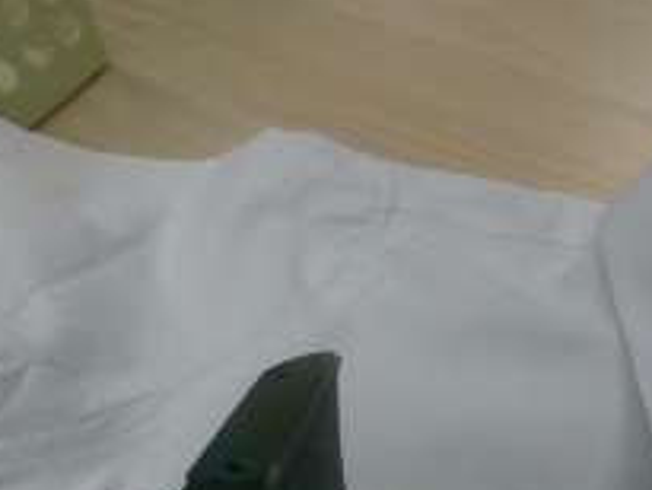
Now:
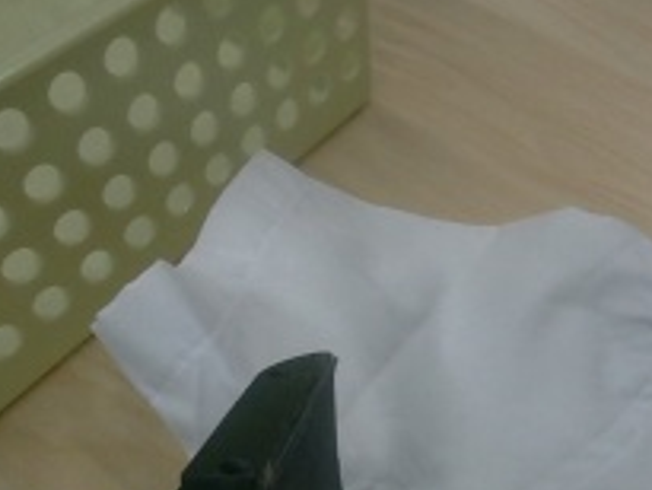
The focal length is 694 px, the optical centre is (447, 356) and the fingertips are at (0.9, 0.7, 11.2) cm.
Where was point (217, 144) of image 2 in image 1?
out of view
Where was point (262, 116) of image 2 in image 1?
out of view
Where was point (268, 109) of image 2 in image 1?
out of view
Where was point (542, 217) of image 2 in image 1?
[249, 142]
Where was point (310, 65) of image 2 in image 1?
[15, 26]
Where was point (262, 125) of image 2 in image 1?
out of view
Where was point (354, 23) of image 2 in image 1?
out of view
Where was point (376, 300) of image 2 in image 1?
[72, 225]
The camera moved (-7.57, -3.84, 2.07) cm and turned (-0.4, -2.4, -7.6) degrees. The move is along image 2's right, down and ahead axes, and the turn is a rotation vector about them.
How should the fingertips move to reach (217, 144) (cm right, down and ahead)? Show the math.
Match in image 1: out of view, so can't triangulate
Depth by eye: about 19.7 cm
Right of the camera = (x - centre x) * depth / focal length = (217 - 447) * 19.7 / 694 = -6.5 cm
Down from the camera = (y - centre y) * depth / focal length = (144 - 356) * 19.7 / 694 = -6.0 cm
Offset = (right, down, depth) - fingertips = (-6.5, -6.0, 19.7) - (0.9, 0.7, 11.2) = (-7.4, -6.7, 8.5) cm
If I closed now, would that point be between the fingertips? no
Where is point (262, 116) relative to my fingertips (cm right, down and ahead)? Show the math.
Match in image 1: out of view, so can't triangulate
Depth by eye: about 20.6 cm
Right of the camera = (x - centre x) * depth / focal length = (262 - 447) * 20.6 / 694 = -5.5 cm
Down from the camera = (y - centre y) * depth / focal length = (116 - 356) * 20.6 / 694 = -7.1 cm
Offset = (right, down, depth) - fingertips = (-5.5, -7.1, 20.6) - (0.9, 0.7, 11.2) = (-6.4, -7.8, 9.4) cm
If I closed now, would that point be between the fingertips? no
